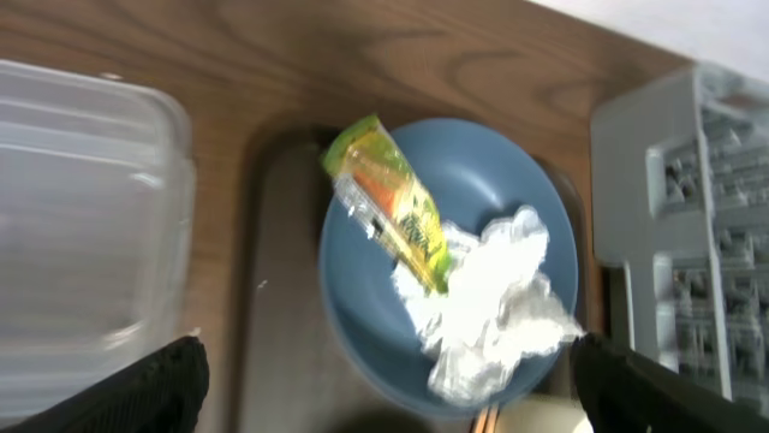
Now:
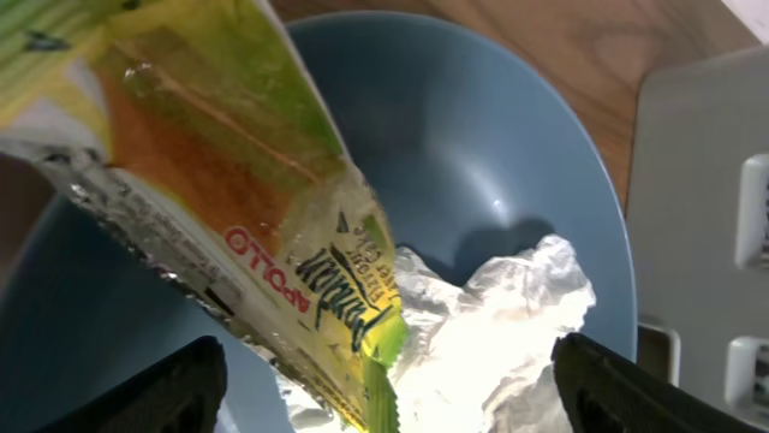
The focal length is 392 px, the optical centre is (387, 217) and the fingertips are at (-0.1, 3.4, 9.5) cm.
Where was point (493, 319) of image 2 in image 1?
[495, 249]
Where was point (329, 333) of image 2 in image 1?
[415, 252]
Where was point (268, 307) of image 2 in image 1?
[392, 233]
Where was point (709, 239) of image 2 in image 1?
[637, 202]
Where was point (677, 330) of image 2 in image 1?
[626, 258]
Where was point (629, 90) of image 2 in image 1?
[582, 122]
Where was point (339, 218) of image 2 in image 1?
[414, 199]
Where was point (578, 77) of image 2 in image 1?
[544, 121]
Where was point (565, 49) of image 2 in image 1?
[531, 107]
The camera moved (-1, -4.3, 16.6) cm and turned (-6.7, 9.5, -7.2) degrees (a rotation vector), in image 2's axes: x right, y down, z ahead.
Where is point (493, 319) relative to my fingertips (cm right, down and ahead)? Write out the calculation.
In image 1: (495, 249)
Lens distortion: small
Without the rotation = (495, 249) rotated by (6.7, -9.5, 7.2) degrees = (426, 212)
Shift in y = 212 - 319 = -107 px
Pixels from centre = 212 - 217 = -5 px
Depth = (focal length · move down - pixels from centre · move ahead) / shift = (392 · (-4.3) - (-5) · 16.6) / (-107) = (-1685.6 - (-83)) / (-107) = -1602.6 / (-107) = 15.0 cm
Right of the camera = (x - centre x) · depth / focal length = (493 - 387) · 15.0 / 392 = 4.1 cm
Down from the camera = (y - centre y) · depth / focal length = (319 - 217) · 15.0 / 392 = 3.9 cm
Offset = (right, down, depth) - fingertips = (4.1, 3.9, 15.0) - (-0.1, 3.4, 9.5) = (4.2, 0.5, 5.5) cm
Between the fingers? no
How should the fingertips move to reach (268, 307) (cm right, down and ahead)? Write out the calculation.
In image 1: (392, 233)
Lens distortion: small
Without the rotation = (392, 233) rotated by (6.7, -9.5, 7.2) degrees = (327, 183)
Shift in y = 183 - 307 = -124 px
Pixels from centre = 183 - 217 = -34 px
Depth = (focal length · move down - pixels from centre · move ahead) / shift = (392 · (-4.3) - (-34) · 16.6) / (-124) = (-1685.6 - (-564.4)) / (-124) = -1121.2 / (-124) = 9.0 cm
Right of the camera = (x - centre x) · depth / focal length = (268 - 387) · 9.0 / 392 = -2.7 cm
Down from the camera = (y - centre y) · depth / focal length = (307 - 217) · 9.0 / 392 = 2.1 cm
Offset = (right, down, depth) - fingertips = (-2.7, 2.1, 9.0) - (-0.1, 3.4, 9.5) = (-2.6, -1.3, -0.5) cm
Between the fingers? maybe
